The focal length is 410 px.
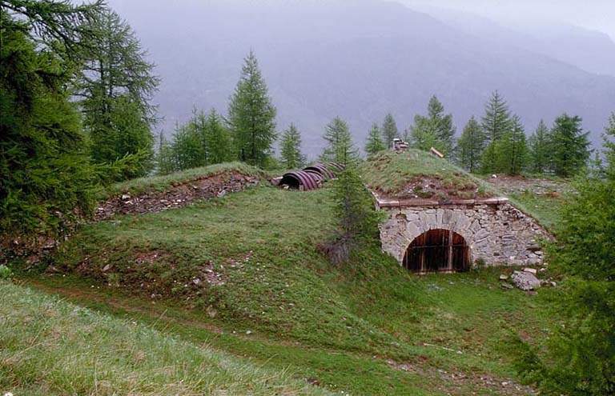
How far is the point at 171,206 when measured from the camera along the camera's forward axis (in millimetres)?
16797

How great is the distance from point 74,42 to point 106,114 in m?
12.6

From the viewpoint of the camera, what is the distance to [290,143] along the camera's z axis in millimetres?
37438

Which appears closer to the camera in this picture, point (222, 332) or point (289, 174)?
point (222, 332)

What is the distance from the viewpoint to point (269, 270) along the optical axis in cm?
1171

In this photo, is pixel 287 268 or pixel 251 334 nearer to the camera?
pixel 251 334

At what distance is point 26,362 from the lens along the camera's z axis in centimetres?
374

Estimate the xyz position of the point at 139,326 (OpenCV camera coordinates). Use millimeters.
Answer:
(-3070, 2344, 7480)

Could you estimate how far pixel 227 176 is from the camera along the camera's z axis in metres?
20.3

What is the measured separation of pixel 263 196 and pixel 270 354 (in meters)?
11.5

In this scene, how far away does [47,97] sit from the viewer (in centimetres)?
754

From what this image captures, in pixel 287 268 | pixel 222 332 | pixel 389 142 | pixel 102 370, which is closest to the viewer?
pixel 102 370

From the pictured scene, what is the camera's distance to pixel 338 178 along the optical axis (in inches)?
534

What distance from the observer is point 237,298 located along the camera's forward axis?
34.5ft

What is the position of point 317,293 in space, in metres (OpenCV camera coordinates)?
(0.27, 2.62, 11.23)

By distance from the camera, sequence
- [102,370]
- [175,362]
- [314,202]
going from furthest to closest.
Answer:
[314,202]
[175,362]
[102,370]

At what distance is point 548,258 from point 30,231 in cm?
994

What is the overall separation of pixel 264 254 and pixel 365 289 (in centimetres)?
342

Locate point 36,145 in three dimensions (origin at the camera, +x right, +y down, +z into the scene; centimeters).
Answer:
(-451, -88, 680)

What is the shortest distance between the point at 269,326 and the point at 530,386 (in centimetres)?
565

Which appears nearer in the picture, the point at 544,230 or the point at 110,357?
the point at 110,357

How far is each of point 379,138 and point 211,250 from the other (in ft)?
97.6

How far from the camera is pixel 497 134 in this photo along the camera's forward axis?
43375 mm
